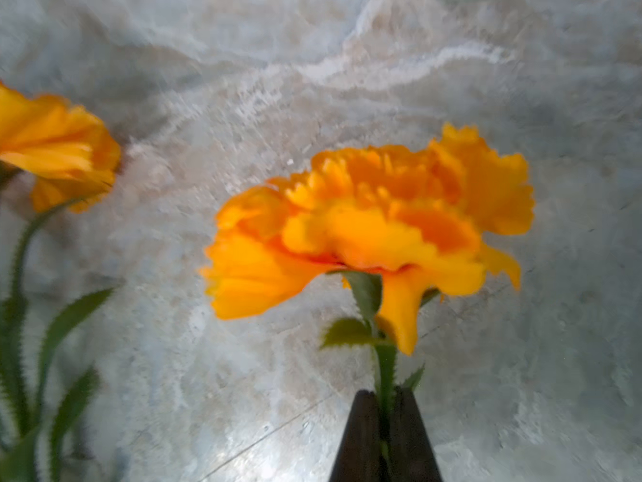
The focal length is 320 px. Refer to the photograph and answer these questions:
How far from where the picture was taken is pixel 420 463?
0.068 meters

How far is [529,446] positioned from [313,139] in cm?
14.5

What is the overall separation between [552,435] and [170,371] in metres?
0.153

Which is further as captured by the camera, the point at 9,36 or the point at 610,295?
the point at 9,36

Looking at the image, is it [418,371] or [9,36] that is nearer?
[418,371]

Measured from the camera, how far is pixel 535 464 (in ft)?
0.400

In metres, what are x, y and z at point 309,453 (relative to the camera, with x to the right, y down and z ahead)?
(-0.003, 0.076, 0.132)

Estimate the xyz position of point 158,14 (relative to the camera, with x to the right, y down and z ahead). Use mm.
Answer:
(-64, -86, 141)

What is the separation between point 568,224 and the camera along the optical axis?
0.120 m

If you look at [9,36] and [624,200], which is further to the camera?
[9,36]

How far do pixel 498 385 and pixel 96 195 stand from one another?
0.572 feet

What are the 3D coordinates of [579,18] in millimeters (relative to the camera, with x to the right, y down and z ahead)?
(113, -91, 120)

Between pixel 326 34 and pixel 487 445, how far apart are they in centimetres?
17.0

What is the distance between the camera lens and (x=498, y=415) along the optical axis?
0.124 m

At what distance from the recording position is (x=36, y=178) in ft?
0.460

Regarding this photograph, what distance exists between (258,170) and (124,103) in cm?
5.9

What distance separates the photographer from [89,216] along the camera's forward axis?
14.3 cm

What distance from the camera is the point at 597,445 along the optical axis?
119 millimetres

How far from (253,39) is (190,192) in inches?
2.51

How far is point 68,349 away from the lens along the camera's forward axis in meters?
0.143

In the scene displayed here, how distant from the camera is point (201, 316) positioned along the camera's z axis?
13.7cm
